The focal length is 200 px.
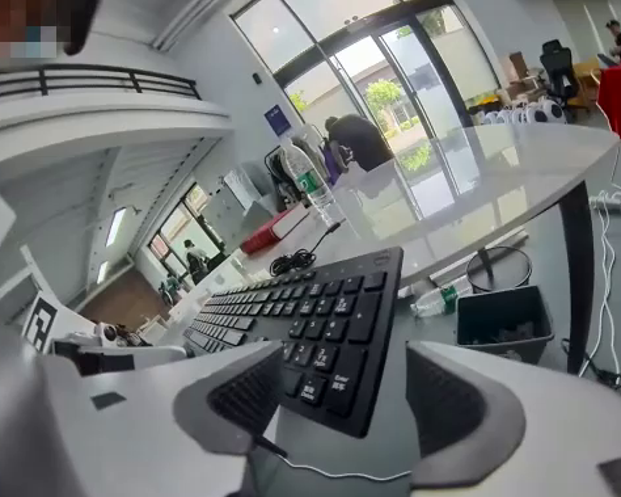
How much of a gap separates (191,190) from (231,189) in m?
1.52

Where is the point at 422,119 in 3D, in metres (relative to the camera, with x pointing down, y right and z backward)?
(-2.111, 1.759, -2.540)

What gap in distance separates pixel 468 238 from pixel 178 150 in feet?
13.92

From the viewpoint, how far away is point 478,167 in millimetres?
212

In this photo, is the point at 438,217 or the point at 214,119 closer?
the point at 438,217

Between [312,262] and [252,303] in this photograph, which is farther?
[312,262]

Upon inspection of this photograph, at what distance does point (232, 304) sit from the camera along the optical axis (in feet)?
0.78

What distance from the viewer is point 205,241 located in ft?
14.87

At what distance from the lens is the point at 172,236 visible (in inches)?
184.91

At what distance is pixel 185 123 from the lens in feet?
7.51

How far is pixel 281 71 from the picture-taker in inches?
107.36

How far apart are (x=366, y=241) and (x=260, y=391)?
20.2 cm

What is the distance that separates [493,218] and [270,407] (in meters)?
0.20

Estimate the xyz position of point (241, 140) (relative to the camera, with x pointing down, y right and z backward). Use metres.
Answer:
(-1.873, -1.250, -3.200)

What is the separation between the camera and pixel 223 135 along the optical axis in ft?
10.42

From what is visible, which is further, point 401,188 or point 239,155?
point 239,155

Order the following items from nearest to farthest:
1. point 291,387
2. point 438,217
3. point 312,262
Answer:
point 291,387 → point 438,217 → point 312,262

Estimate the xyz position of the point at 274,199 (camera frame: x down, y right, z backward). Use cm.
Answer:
(-82.5, -62.4, -333.7)

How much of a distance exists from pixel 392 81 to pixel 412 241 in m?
3.74

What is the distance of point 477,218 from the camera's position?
133 millimetres

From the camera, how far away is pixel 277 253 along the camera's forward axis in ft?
1.62

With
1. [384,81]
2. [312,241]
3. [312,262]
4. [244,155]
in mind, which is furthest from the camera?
[244,155]

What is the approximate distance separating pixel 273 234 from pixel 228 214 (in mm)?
3264
